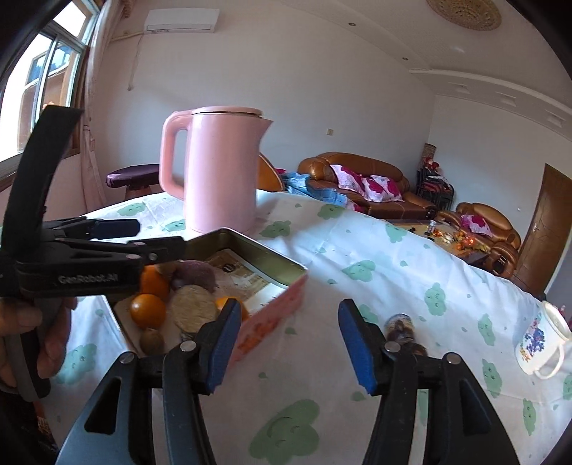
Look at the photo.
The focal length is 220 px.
The depth of the surface at [349, 410] is 15 cm.
Of the tablecloth near [375, 257] and the surface at [371, 203], the more remote from the camera is the surface at [371, 203].
The surface at [163, 228] lies at roughly 38 cm from the camera.
distance from the surface at [155, 322] to the tablecloth near [375, 257] is roughly 35 cm
Of the surface at [113, 305] and the surface at [185, 97], the shallower in depth is the surface at [113, 305].
